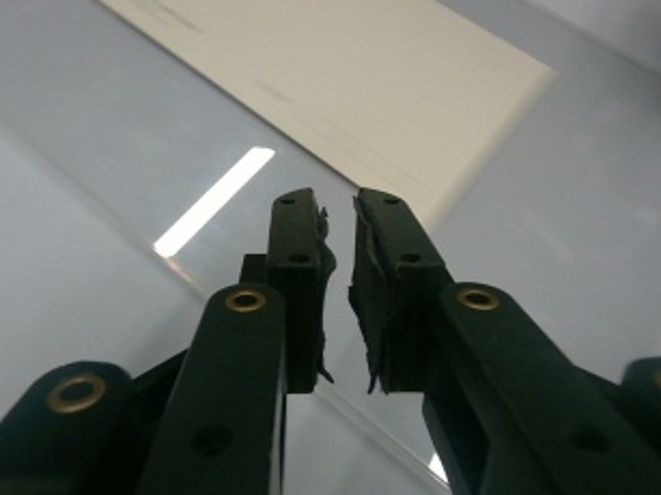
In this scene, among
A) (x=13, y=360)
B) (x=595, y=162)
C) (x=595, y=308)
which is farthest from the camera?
(x=595, y=162)

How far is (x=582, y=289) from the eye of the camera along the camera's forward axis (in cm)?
17.5

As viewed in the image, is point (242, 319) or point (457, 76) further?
point (457, 76)

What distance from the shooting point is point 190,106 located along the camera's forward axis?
18.0 cm

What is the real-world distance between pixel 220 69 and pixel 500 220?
0.13 meters

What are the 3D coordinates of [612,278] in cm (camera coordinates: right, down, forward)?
(10.6, 1.2, 18.1)

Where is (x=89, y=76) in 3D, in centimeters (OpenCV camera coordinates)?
(-9.4, -6.7, 17.7)

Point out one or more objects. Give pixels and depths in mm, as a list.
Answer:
- paper (356, 65): 212 mm
- plate (117, 130): 167 mm

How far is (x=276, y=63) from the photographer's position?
202 mm

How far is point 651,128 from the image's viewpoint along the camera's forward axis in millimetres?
235

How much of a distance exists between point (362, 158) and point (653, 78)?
0.607ft

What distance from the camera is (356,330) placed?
0.472 feet

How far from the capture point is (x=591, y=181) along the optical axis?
0.675ft

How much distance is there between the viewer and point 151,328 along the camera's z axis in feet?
0.44

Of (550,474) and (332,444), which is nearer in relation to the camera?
(550,474)

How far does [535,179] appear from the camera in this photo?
19.9 cm

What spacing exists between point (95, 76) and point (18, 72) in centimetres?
2.8
